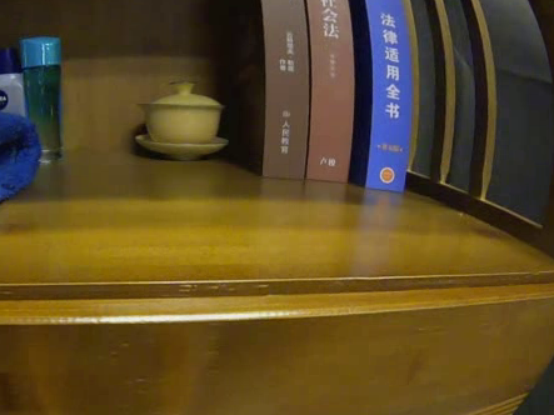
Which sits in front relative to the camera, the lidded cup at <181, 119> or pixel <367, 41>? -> Pixel <367, 41>.
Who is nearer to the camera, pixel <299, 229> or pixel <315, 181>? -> Pixel <299, 229>.
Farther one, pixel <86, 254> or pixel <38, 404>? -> Pixel <86, 254>.
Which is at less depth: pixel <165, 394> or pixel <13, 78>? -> Pixel <165, 394>.
